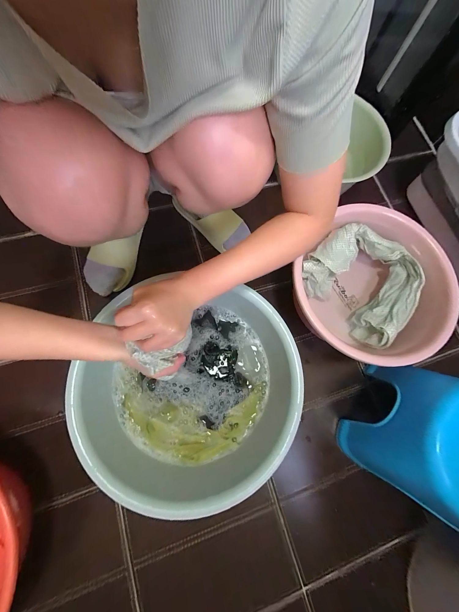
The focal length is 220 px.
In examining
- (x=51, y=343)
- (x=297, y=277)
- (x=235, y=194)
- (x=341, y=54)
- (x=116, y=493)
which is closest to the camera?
(x=341, y=54)

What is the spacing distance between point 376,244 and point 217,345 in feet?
1.424

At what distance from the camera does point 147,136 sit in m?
0.216

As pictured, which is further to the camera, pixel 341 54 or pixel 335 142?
pixel 335 142

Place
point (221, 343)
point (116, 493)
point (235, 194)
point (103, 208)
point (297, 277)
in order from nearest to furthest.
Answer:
point (103, 208) → point (235, 194) → point (116, 493) → point (297, 277) → point (221, 343)

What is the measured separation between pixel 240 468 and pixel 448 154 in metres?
0.881

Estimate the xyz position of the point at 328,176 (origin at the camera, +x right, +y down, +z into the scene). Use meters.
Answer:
(0.117, -0.153, 0.263)

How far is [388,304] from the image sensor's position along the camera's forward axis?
1.597 ft

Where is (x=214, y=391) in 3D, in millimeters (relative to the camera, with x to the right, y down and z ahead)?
(-32, 178, 465)

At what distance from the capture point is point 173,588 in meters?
0.461

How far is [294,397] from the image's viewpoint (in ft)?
1.282

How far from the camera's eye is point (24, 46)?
14.4 cm

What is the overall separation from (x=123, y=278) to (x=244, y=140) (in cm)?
43.1

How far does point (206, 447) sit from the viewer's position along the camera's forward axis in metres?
0.435

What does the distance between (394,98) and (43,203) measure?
941 mm

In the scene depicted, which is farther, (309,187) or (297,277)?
(297,277)

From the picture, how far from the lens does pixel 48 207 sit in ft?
0.668

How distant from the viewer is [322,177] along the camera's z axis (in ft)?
0.871

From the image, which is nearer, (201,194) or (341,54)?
(341,54)

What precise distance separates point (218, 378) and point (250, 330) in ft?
0.406

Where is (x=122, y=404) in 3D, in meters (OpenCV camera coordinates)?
(-0.213, 0.197, 0.445)

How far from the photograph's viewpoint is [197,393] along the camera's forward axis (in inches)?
18.16

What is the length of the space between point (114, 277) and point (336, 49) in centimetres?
52.5
